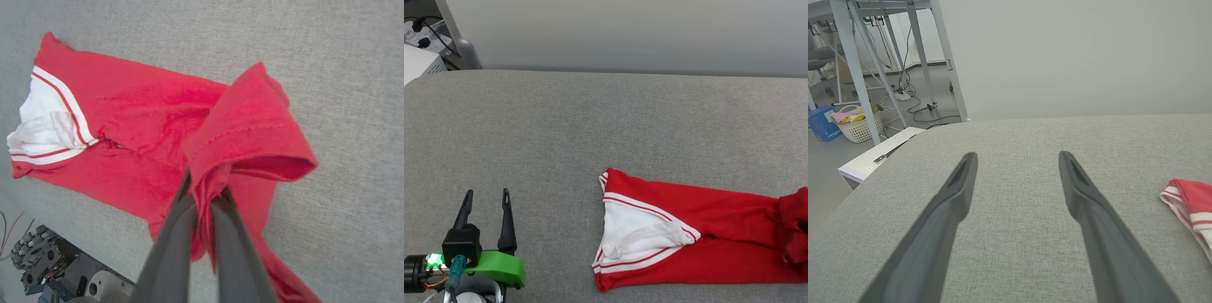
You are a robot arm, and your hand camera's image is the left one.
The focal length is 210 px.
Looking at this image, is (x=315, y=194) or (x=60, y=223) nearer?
(x=315, y=194)

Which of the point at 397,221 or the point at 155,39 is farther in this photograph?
the point at 155,39

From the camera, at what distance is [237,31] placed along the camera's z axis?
0.196 meters

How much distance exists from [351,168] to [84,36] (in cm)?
32.7

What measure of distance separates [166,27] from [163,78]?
0.212ft

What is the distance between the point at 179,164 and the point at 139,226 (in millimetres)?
84

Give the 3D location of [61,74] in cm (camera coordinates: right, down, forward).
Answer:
(-17.0, -9.4, 24.3)

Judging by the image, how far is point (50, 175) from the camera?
252 millimetres

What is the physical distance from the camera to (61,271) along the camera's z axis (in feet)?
1.620

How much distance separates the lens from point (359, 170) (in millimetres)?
155

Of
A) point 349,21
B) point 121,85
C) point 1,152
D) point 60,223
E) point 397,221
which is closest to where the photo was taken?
point 397,221

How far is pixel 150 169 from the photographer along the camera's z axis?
0.205 metres

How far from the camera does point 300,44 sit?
0.178m

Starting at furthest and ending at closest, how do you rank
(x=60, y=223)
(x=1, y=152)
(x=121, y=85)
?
(x=1, y=152)
(x=60, y=223)
(x=121, y=85)

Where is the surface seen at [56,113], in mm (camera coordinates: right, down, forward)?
(-167, -44, 229)

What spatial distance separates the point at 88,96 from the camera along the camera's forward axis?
8.85 inches

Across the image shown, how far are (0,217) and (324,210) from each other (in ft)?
3.673

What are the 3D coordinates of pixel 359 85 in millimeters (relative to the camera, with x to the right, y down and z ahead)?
(122, -51, 161)

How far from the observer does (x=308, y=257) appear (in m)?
0.162

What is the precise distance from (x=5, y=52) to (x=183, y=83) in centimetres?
35.6

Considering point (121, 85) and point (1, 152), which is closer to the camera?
point (121, 85)

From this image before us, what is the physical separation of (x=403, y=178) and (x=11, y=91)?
0.484 metres

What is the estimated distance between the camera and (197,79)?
19.4 centimetres
